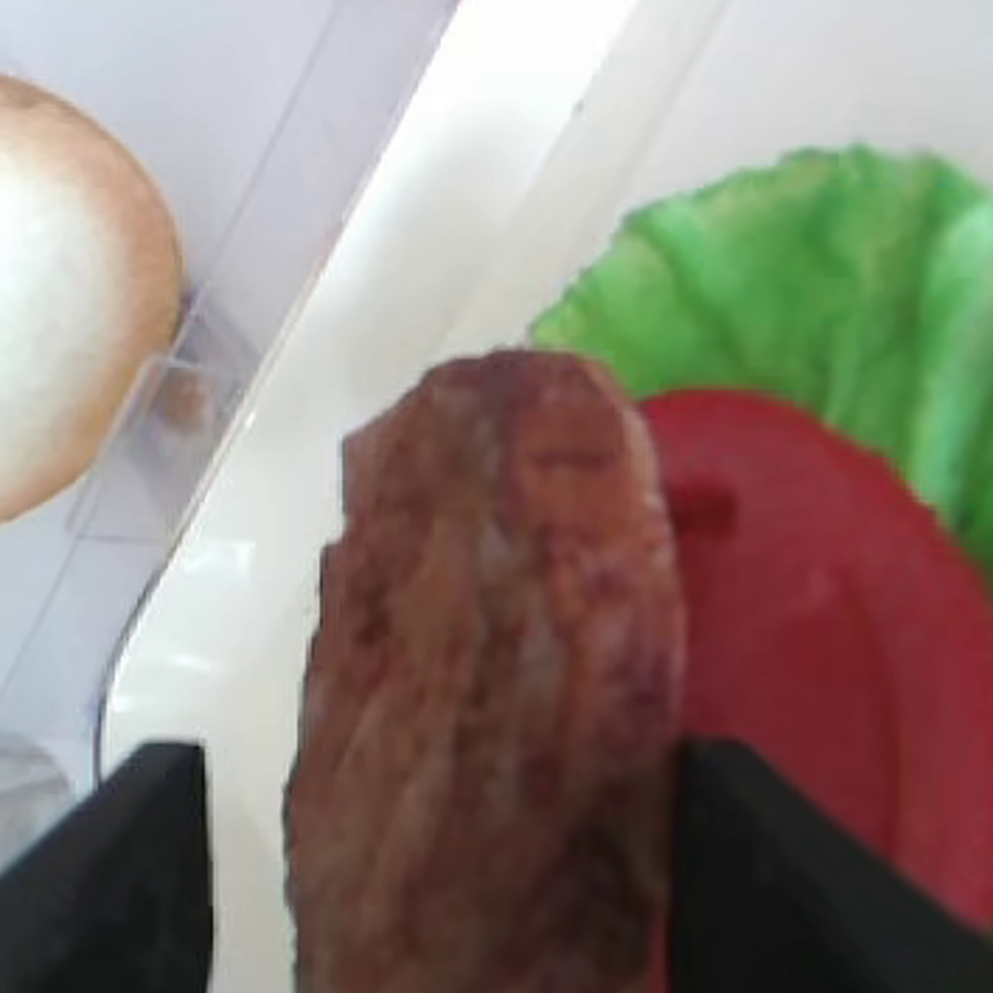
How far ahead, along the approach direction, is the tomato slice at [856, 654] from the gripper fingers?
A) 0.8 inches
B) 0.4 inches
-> A)
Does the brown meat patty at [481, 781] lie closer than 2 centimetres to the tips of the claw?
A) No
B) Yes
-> B)
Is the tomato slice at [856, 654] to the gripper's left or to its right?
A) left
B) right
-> B)
